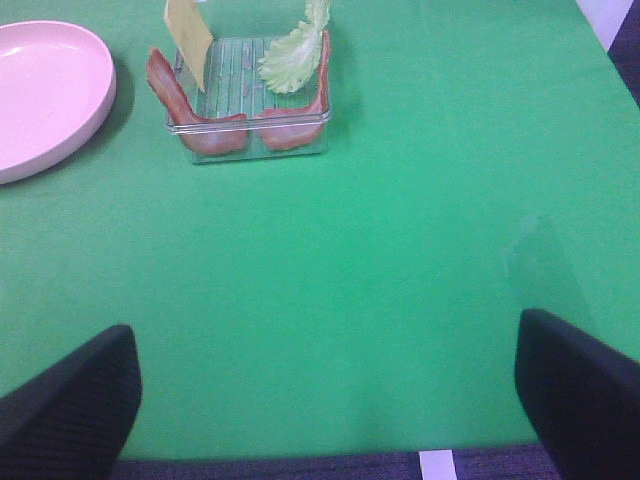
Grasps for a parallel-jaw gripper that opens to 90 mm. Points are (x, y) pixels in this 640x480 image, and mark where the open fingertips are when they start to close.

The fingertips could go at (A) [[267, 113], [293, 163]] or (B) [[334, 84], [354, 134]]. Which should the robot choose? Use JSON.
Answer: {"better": "A", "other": "finger_hits_object"}

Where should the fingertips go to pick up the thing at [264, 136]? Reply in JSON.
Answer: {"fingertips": [[135, 85], [204, 83]]}

